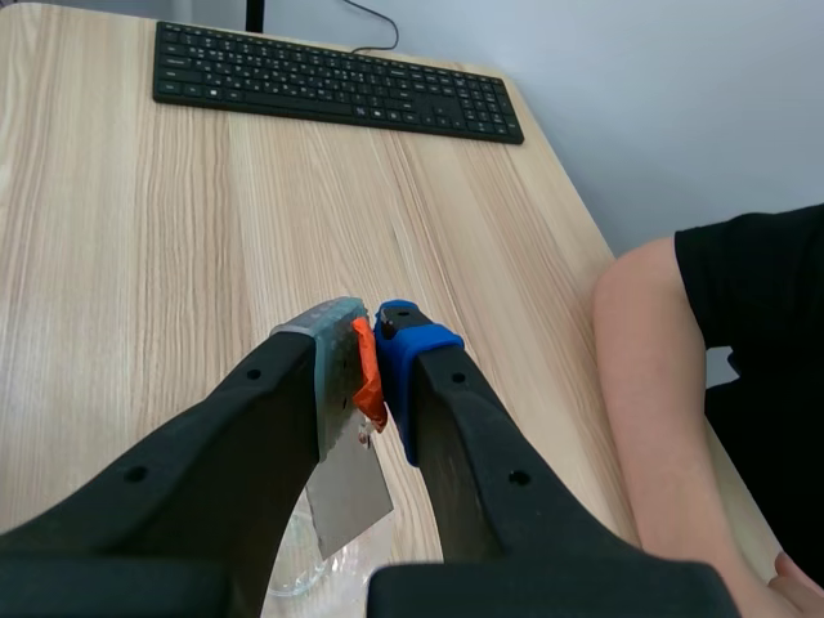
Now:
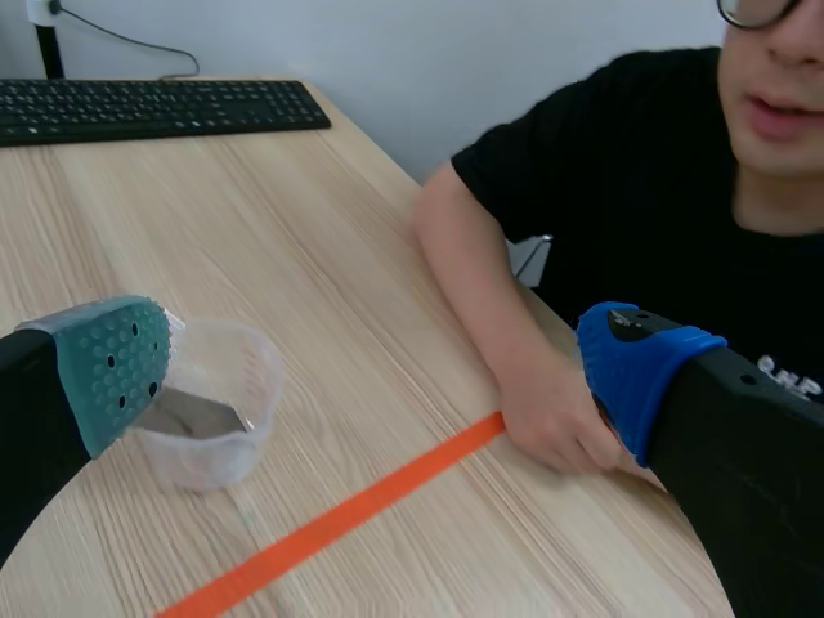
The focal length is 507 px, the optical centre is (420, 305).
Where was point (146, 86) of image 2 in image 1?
[337, 59]
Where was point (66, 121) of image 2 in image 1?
[247, 87]
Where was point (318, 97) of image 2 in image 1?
[518, 104]
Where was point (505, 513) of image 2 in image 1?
out of view
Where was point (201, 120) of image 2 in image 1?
[384, 110]
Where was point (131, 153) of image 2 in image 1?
[302, 136]
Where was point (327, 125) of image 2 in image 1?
[519, 142]
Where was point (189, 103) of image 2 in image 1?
[377, 87]
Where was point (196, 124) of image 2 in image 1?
[377, 113]
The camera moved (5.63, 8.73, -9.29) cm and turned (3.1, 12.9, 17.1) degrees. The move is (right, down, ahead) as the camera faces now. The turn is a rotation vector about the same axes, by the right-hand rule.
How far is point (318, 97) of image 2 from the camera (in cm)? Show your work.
Same point in image 1: (518, 104)
Lens distortion: small
Without the rotation = (518, 104) rotated by (-3.1, -12.9, -17.1) degrees = (346, 133)
Shift in y = 133 - 97 = 36 px
Pixels from centre = 133 - 305 = -172 px
Depth = (focal length · move down - pixels from centre · move ahead) / shift = (507 · 8.73 - (-172) · (-9.29)) / 36 = (4426.11 - 1597.88) / 36 = 2828.23 / 36 = 78.6 cm
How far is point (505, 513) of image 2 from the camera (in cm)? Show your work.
Same point in image 1: out of view, so can't triangulate
Depth by eye ≈ 39.3 cm
